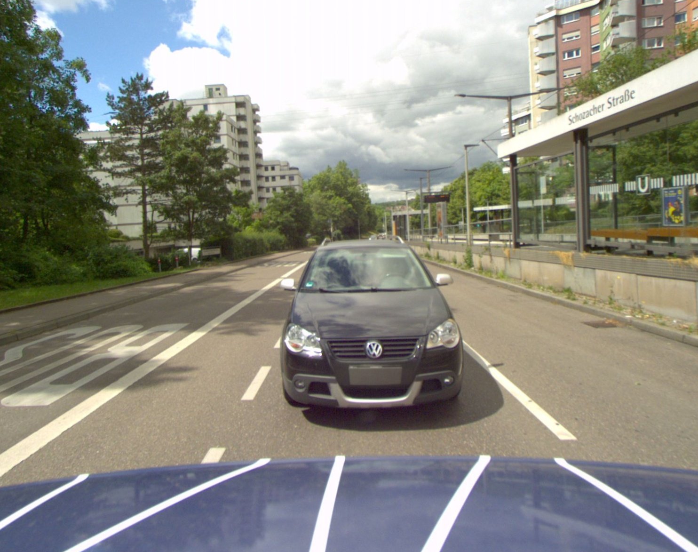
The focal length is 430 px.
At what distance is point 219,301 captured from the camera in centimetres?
1177

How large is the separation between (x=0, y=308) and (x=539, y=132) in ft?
44.0

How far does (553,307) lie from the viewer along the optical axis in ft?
29.7

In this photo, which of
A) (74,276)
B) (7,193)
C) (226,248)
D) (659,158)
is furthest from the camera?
(659,158)

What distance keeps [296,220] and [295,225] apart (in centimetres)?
57

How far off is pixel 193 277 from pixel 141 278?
2030 mm

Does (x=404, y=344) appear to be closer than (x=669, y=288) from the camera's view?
Yes

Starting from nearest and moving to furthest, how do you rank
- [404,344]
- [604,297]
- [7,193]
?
1. [404,344]
2. [604,297]
3. [7,193]

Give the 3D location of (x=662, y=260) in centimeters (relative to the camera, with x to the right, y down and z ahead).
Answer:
(489, -26, 681)

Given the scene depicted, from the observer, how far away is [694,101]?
6.13m

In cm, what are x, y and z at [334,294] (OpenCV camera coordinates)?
(-20, 22, 548)

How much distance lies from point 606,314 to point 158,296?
36.9ft

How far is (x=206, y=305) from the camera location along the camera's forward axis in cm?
1115

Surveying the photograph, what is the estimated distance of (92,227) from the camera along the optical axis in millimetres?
31589

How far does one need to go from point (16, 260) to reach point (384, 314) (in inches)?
730

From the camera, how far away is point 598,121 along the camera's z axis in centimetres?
772

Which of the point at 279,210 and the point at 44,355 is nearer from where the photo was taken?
the point at 44,355

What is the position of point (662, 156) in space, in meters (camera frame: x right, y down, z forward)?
(23.93, -9.19, 32.68)

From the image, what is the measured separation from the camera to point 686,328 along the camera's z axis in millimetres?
6339

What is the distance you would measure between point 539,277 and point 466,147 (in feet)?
25.6

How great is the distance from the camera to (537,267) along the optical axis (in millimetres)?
10996

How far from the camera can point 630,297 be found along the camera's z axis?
745 centimetres

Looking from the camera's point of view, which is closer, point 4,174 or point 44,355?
point 44,355
